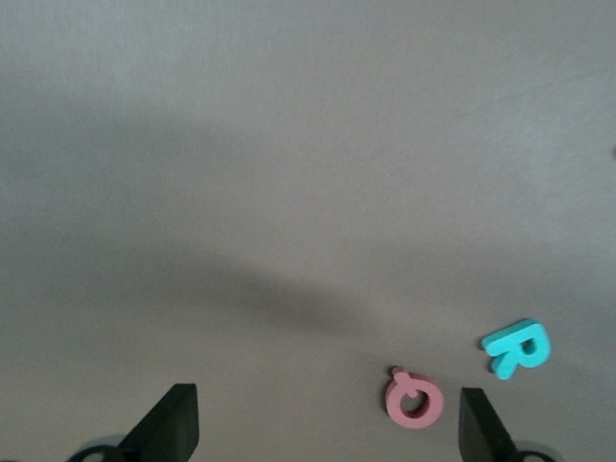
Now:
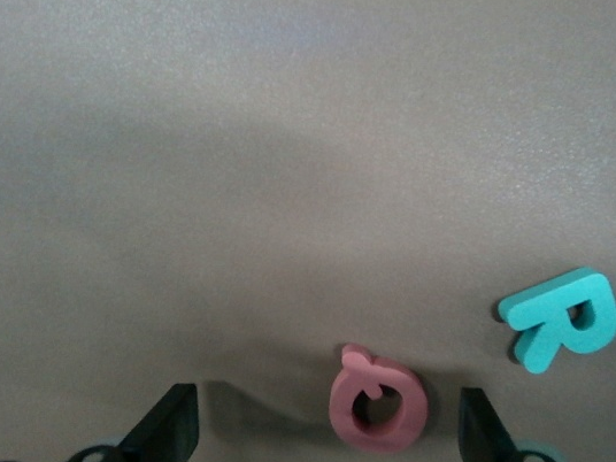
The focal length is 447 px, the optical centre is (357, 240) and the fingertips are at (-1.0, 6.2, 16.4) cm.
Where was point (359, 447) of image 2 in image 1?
[404, 426]
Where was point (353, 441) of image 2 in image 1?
[401, 422]
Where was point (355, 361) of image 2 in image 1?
[402, 376]
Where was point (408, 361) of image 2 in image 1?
[430, 375]
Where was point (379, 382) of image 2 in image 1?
[416, 388]
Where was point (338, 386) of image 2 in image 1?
[390, 390]
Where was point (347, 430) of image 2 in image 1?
[398, 416]
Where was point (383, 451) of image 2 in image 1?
[418, 428]
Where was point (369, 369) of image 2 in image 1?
[409, 381]
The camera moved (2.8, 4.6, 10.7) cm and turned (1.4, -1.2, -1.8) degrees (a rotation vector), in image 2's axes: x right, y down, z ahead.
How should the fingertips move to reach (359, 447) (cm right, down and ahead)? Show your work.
Same point in image 1: (404, 426)
Lens distortion: small
With the camera's turn undone = (404, 426) rotated by (-1.4, 1.2, 1.8) degrees = (408, 441)
Disparity in x = 408 - 359 = 49 px
Pixels from centre = 408 - 357 = 51 px
Depth = (focal length * move right - pixels from centre * move ahead) / disparity = (447 * 2.8 - 51 * 10.7) / 49 = (1251.6 - 545.7) / 49 = 705.9 / 49 = 14.4 cm
Right of the camera = (x - centre x) * depth / focal length = (359 - 357) * 14.4 / 447 = 0.1 cm
Down from the camera = (y - centre y) * depth / focal length = (447 - 240) * 14.4 / 447 = 6.7 cm
From the fingertips = (right, down, depth) - fingertips = (0.1, 6.7, 14.4) - (-1.0, 6.2, 16.4) = (1.1, 0.5, -2.0) cm
Between the fingers? yes
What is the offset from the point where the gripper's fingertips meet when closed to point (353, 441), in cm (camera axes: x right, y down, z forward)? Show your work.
Same point in image 1: (401, 422)
Lens distortion: small
With the camera's turn undone = (401, 422) rotated by (-1.4, 1.2, 1.8) degrees = (405, 437)
Disparity in x = 405 - 353 = 52 px
Pixels from centre = 405 - 357 = 48 px
Depth = (focal length * move right - pixels from centre * move ahead) / disparity = (447 * 2.8 - 48 * 10.7) / 52 = (1251.6 - 513.6) / 52 = 738 / 52 = 14.2 cm
Right of the camera = (x - centre x) * depth / focal length = (353 - 357) * 14.2 / 447 = -0.1 cm
Down from the camera = (y - centre y) * depth / focal length = (441 - 240) * 14.2 / 447 = 6.4 cm
From the fingertips = (right, down, depth) - fingertips = (-0.1, 6.4, 14.2) - (-1.0, 6.2, 16.4) = (0.9, 0.2, -2.2) cm
Between the fingers? yes
